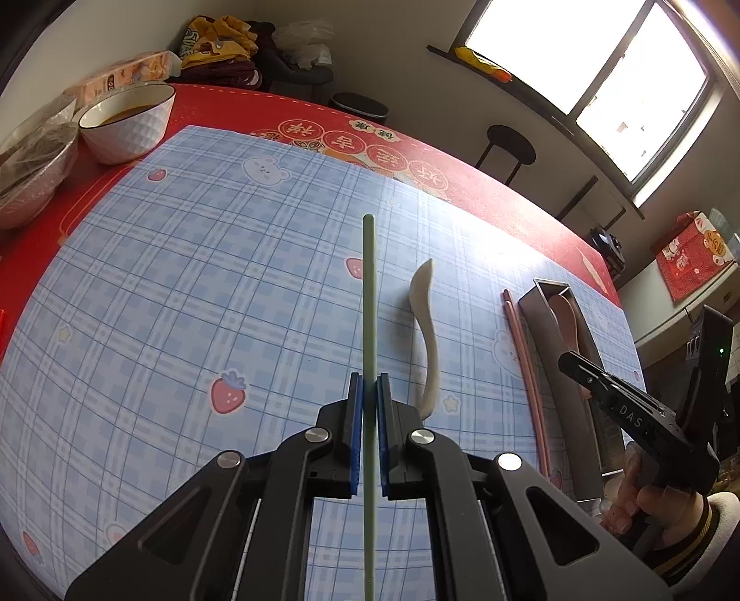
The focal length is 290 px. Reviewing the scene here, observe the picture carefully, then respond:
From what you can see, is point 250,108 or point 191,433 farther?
point 250,108

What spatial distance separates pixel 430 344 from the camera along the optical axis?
0.23 meters

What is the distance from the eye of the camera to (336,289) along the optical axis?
0.798 feet

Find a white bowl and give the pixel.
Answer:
(127, 122)

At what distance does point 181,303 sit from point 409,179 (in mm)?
345

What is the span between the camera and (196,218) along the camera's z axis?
9.06 inches

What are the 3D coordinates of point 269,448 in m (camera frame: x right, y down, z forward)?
(-0.064, 0.091, 0.161)

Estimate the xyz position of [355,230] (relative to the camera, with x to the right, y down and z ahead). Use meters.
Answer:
(-0.013, -0.080, 0.289)

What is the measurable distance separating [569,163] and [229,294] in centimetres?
153.7

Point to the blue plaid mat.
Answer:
(185,286)

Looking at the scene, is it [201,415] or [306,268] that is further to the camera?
[306,268]

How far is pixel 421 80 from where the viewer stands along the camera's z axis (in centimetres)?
87.1

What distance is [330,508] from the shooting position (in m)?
0.15

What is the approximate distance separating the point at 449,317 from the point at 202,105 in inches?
20.89

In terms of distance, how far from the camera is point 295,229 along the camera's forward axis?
0.863 ft

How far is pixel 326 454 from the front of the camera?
0.247 ft

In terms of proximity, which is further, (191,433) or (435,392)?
(435,392)

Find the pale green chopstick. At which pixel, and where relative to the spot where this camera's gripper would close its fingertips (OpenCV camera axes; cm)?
(370, 296), offset (0.1, -4.0, 0.2)

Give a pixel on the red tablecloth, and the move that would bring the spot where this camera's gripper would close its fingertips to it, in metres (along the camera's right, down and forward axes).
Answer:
(462, 185), offset (0.167, -0.250, 0.318)

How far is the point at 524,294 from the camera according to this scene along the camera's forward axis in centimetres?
34.3

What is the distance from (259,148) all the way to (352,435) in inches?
14.60
